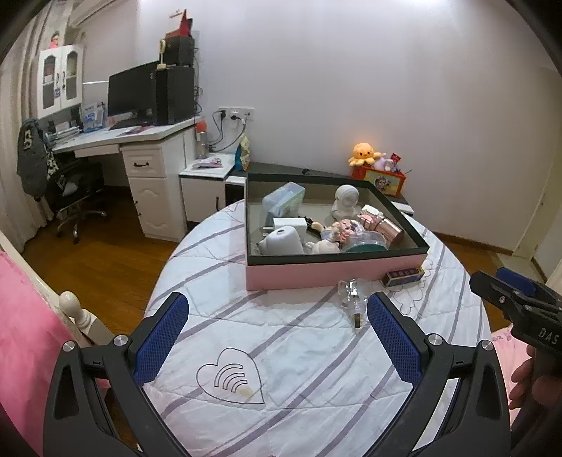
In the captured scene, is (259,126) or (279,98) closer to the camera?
(279,98)

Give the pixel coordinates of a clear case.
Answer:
[283,200]

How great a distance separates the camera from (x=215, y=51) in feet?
3.344

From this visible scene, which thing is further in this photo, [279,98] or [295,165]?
[295,165]

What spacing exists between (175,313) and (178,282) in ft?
0.610

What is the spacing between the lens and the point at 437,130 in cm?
113.4

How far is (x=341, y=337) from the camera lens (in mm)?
219

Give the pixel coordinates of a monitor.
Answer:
[133, 95]

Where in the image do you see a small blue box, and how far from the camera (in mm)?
(404,275), 283 mm

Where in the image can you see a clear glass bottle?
[352,295]

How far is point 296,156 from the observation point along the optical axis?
4.691 ft

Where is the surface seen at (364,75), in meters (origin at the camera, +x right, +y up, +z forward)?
(0.565, 1.000, 1.035)

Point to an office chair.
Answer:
[71, 190]

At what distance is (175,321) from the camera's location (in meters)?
0.090

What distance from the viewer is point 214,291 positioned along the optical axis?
10.06 inches

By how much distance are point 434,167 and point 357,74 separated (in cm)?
90.6

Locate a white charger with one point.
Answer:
(289,224)

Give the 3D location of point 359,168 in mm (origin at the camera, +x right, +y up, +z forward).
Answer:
(530, 399, 1274)

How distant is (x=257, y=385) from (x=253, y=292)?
0.388 feet

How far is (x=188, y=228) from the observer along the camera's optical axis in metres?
1.438

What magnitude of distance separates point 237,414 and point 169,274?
7.86 inches

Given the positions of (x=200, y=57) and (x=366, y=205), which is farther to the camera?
(x=200, y=57)

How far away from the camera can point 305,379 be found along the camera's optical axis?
0.580ft
